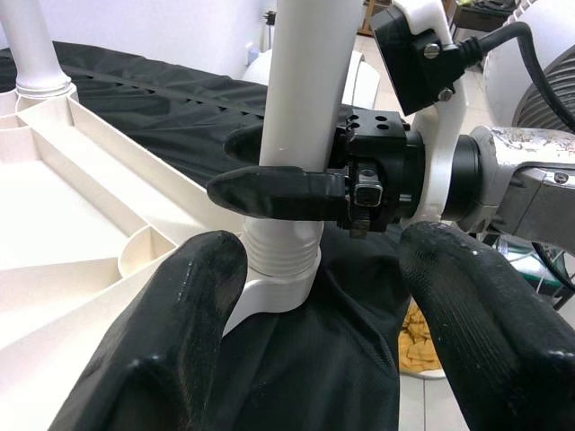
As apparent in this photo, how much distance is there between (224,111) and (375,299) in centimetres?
31.5

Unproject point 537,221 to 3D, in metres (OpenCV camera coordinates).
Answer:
(0.120, 0.003, 0.180)

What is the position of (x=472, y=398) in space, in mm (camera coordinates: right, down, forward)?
(32, 33, 66)

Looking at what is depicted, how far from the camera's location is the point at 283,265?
211mm

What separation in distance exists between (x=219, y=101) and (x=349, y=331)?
14.50 inches

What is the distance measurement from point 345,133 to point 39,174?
254 mm

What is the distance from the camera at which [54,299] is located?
19.3 cm

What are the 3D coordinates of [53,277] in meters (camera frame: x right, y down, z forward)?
(-0.128, 0.034, 0.190)

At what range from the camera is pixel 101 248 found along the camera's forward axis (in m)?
0.228

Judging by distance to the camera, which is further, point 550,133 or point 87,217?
point 87,217

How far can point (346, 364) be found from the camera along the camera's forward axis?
0.201 metres

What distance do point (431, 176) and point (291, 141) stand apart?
0.069 m

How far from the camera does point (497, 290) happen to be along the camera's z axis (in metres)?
0.064

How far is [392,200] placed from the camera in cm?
17.9

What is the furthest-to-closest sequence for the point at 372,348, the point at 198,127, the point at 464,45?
1. the point at 198,127
2. the point at 372,348
3. the point at 464,45

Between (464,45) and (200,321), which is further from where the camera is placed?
(464,45)

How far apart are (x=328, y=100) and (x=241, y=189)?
5.9 cm

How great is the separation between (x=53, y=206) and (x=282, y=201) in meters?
0.189

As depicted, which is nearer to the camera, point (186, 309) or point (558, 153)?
point (186, 309)

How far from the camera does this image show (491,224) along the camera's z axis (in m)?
0.191

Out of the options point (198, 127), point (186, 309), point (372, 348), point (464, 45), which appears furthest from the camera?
point (198, 127)

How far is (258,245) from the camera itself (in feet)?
0.682

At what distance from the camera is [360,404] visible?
18.6 cm
